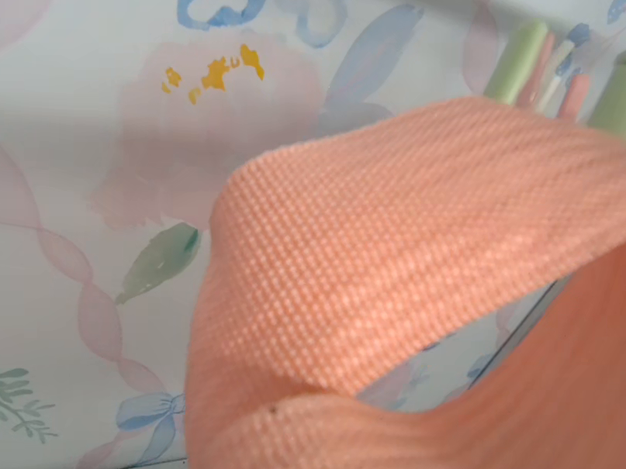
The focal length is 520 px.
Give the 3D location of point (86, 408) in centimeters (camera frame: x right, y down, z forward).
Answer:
(-22.1, 15.9, 46.9)

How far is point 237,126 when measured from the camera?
38.4cm

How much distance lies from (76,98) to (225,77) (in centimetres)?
10.0

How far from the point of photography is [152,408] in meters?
0.512

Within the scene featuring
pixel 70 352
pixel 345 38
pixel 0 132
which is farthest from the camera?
pixel 70 352

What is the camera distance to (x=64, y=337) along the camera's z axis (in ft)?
1.348

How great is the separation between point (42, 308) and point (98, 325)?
5.1cm

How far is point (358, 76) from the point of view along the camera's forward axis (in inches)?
16.32

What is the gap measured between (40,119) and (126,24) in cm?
7.7

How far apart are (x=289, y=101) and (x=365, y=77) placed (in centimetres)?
6.5

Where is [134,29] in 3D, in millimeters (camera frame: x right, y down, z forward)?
(-110, -116, 310)

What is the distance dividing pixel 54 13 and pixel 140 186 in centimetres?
12.3

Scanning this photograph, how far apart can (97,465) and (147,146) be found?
0.351 meters

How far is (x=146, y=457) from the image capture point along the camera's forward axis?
55.3 cm

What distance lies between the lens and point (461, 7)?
0.427 m

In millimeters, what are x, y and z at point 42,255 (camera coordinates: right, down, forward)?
(-202, 15, 360)

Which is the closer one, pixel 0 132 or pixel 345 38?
pixel 0 132

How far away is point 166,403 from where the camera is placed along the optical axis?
520 mm

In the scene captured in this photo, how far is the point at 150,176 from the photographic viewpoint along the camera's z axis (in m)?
0.369

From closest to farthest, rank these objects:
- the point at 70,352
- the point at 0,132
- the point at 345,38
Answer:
the point at 0,132
the point at 345,38
the point at 70,352

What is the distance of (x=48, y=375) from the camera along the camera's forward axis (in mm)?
424
